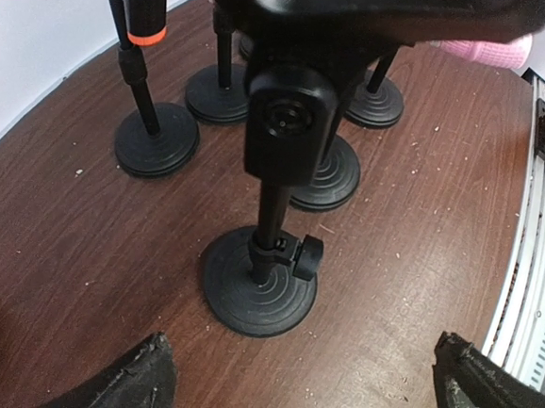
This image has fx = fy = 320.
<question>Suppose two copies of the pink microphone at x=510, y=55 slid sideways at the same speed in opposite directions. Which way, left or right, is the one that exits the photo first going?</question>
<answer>right</answer>
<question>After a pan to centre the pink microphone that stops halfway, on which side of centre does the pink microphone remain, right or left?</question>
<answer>right</answer>
